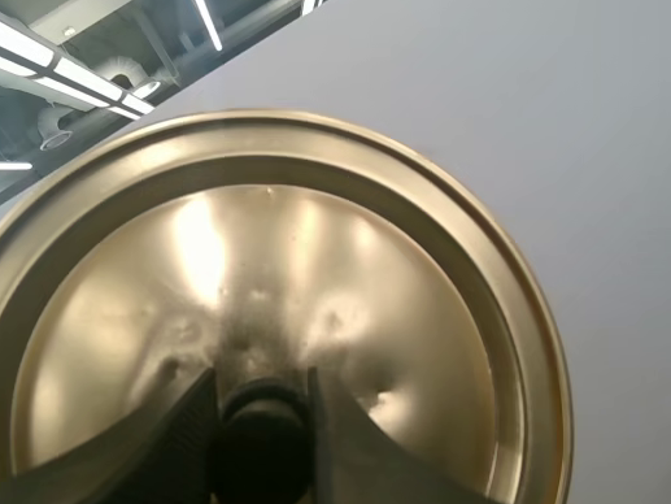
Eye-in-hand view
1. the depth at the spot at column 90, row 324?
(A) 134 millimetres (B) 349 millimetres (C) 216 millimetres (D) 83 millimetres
A
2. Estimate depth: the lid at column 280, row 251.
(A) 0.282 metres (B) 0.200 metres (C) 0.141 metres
C
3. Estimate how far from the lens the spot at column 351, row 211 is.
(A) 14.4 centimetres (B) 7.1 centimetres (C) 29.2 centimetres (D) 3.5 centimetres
A
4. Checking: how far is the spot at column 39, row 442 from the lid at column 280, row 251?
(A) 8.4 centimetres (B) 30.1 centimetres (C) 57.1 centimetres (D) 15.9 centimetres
A
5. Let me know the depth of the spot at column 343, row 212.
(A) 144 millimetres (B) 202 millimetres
A
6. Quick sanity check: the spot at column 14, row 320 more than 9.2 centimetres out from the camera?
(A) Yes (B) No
A
